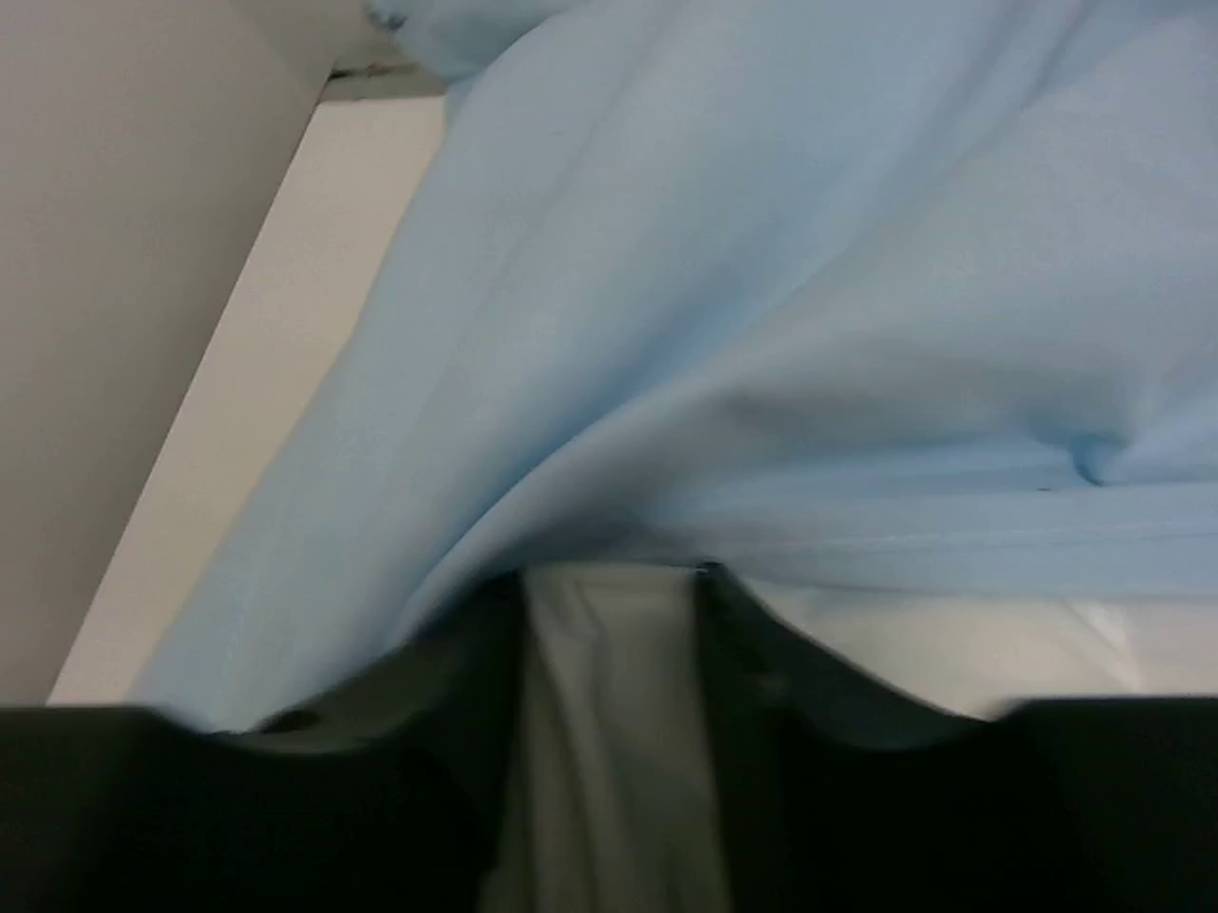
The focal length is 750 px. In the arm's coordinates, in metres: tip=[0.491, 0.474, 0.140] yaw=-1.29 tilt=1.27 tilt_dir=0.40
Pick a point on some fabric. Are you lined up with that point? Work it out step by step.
Fabric: pixel (737, 219)
Spot straight below the gripper: (760, 673)
Offset right in the picture ≈ 0.030 m (measured in the arm's xy plane; from this camera angle, the point appears left of the landing spot)
Offset up in the picture ≈ 0.088 m
Picture right, in the arm's axes = (cos(yaw), sin(yaw)) = (cos(-1.29), sin(-1.29)) = (0.277, -0.961)
Picture up, in the arm's axes = (-sin(yaw), cos(yaw)) = (0.961, 0.277)
Move = offset right × picture right + offset up × picture up = 0.030 × (0.277, -0.961) + 0.088 × (0.961, 0.277) = (0.093, -0.004) m
New position = tip + move = (0.491, 0.474) + (0.093, -0.004) = (0.584, 0.470) m
Distance to move = √(0.093² + (-0.004)²) = 0.093 m
Lined up (within 0.02 m)? 0.093 ≥ 0.02, so no
